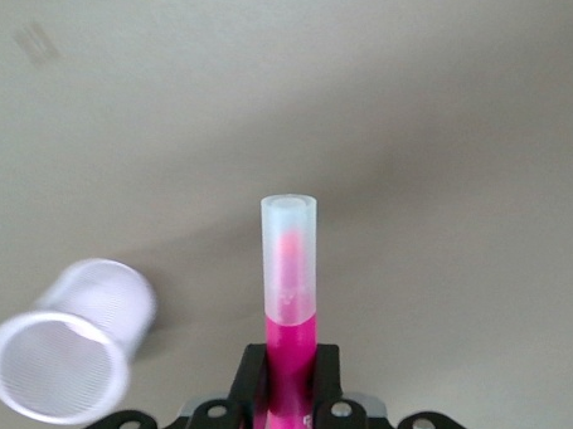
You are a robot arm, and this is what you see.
Looking at the pink marker @ (289, 297) and the pale pink cup @ (66, 341), what sits nearer the lens is the pink marker.
From where the picture was taken, pixel (212, 73) is about 37.7cm away.
Comparing pixel (495, 409) with pixel (194, 28), the object at greater depth is pixel (495, 409).
The depth of pixel (29, 78) is 37.9cm.
